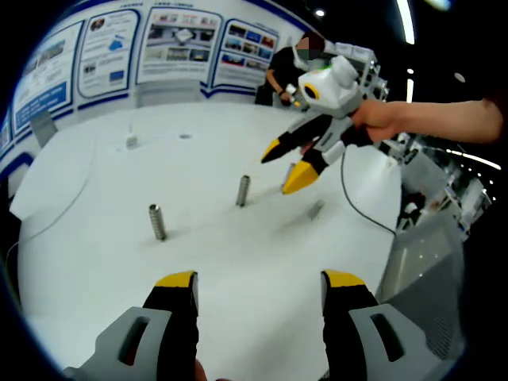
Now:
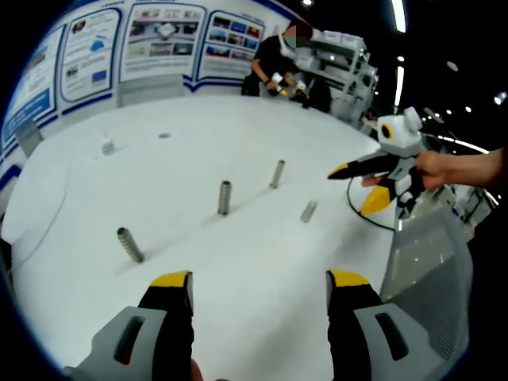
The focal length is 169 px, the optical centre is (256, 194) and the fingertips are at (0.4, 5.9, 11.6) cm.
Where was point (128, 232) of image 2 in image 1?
[159, 209]
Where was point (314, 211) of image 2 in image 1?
[321, 210]
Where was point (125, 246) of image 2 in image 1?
[153, 221]
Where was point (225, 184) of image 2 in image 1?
[245, 178]
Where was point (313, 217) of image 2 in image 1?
[320, 215]
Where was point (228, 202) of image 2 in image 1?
[246, 195]
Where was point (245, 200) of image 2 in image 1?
[261, 194]
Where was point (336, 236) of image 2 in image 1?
[340, 234]
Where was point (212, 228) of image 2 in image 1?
[230, 218]
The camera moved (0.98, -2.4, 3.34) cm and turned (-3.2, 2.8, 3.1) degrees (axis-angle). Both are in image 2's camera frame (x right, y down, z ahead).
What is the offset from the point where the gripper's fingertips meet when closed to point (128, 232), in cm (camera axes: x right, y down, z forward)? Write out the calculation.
Same point in image 1: (159, 209)
Lens distortion: too large to triangulate
Depth ≈ 13.1 cm
Right of the camera ≈ -12.9 cm
Down from the camera ≈ 3.9 cm
From the fingertips = (right, down, depth) − fingertips = (-12.9, 3.9, 13.1) − (0.4, 5.9, 11.6) = (-13.3, -2.0, 1.5) cm
Between the fingers? no
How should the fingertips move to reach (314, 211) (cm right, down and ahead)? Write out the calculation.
Same point in image 1: (321, 210)
Lens distortion: small
Corrected for the turn = (321, 210) rotated by (3.2, -2.8, -3.1) degrees = (312, 197)
Shift in y = 197 − 211 = -14 px
Pixels from centre = 197 − 194 = 3 px
Depth = (focal length × move down − pixels from centre × move ahead) / shift = (169 × (-2.4) − 3 × 3.34) / (-14) = (-405.6 − 10.02) / (-14) = -415.62 / (-14) = 29.7 cm
Right of the camera ≈ 10.7 cm
Down from the camera ≈ 3.2 cm
From the fingertips = (right, down, depth) − fingertips = (10.7, 3.2, 29.7) − (0.4, 5.9, 11.6) = (10.3, -2.7, 18.1) cm
Between the fingers? no
